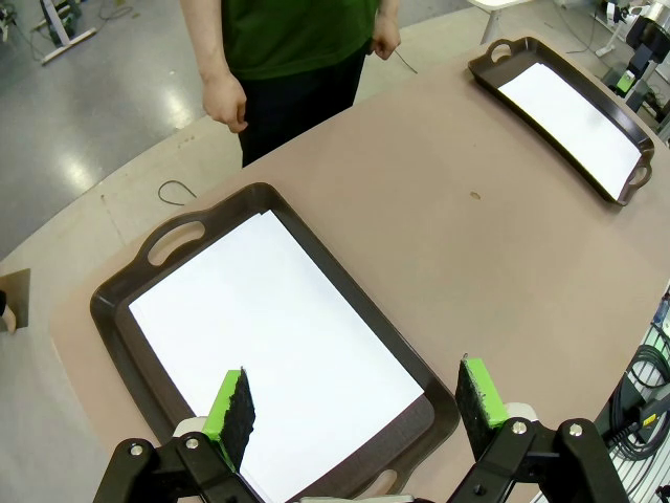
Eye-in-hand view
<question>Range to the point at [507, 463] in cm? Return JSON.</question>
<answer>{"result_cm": 8.6}</answer>
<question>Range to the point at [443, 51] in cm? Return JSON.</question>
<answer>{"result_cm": 195.7}</answer>
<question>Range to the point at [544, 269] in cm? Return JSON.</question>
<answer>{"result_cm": 48.1}</answer>
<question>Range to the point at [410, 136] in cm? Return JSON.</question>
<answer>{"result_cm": 56.1}</answer>
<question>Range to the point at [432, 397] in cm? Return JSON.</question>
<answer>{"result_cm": 40.0}</answer>
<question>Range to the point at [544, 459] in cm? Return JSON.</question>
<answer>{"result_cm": 9.2}</answer>
